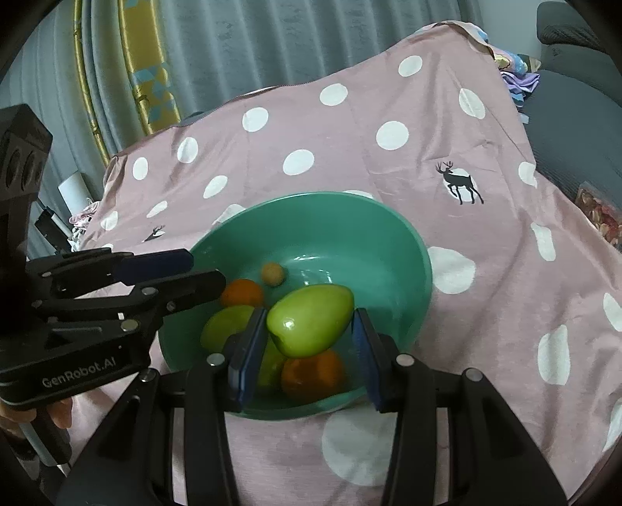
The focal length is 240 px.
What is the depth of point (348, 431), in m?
0.129
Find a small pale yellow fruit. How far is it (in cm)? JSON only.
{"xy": [273, 274], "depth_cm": 23.8}
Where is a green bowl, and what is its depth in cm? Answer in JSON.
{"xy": [346, 239], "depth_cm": 23.7}
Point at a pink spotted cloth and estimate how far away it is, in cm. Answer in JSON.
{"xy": [486, 308], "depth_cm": 17.7}
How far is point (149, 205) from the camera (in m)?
0.559
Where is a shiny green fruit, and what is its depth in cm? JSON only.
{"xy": [310, 318], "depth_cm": 10.1}
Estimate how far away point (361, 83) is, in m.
0.438
